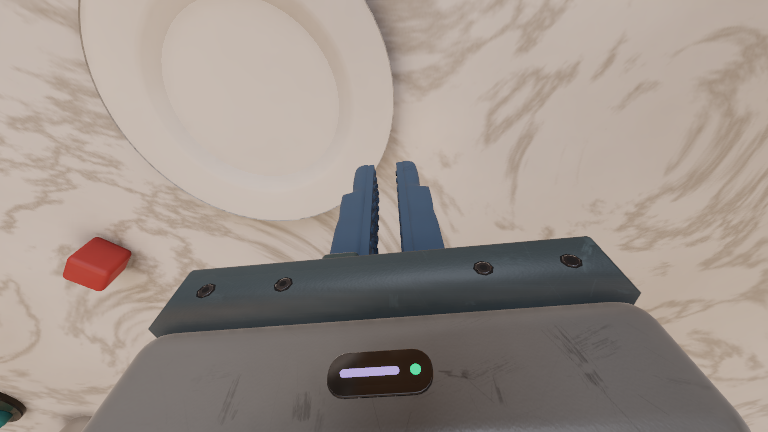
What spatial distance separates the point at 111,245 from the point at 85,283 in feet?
0.167

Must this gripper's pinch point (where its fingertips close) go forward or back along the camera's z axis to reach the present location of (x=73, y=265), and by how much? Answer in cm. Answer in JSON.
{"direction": "forward", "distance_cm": 17.4}

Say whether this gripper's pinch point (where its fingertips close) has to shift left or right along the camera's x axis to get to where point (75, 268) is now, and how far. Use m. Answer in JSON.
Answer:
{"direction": "left", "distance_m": 0.365}

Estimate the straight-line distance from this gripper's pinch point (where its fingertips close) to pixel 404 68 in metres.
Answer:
0.148

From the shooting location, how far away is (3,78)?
0.262 m

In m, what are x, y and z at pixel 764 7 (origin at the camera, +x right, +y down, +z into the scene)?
(0.308, -0.169, 0.234)

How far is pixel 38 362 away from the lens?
1.790ft

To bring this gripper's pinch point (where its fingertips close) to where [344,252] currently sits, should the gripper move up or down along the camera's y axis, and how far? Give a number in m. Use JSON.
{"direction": "down", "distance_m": 0.033}

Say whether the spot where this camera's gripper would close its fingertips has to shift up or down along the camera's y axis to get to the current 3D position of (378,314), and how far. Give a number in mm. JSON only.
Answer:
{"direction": "down", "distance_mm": 43}

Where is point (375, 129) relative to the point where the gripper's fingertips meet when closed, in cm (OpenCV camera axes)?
(-1.0, -6.1, 11.1)

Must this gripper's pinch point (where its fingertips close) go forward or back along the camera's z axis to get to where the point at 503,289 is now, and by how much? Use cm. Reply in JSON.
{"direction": "back", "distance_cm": 9.8}

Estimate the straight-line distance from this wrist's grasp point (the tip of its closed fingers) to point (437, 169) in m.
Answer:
0.167

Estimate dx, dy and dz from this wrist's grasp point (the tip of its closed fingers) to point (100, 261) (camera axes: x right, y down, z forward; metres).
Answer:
(-0.346, 0.076, 0.187)

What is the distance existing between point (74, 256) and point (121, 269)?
0.052m

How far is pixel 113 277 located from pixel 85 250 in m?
0.045

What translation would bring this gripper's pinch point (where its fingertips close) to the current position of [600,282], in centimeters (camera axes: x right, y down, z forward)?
(4.6, 3.5, -9.9)

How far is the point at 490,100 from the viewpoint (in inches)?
10.81

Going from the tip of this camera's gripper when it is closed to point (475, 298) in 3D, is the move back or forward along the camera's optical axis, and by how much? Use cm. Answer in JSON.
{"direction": "back", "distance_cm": 9.9}

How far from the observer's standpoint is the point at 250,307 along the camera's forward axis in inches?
2.71

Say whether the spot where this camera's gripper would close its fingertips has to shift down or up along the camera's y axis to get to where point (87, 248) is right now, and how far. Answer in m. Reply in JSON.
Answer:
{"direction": "down", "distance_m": 0.060}
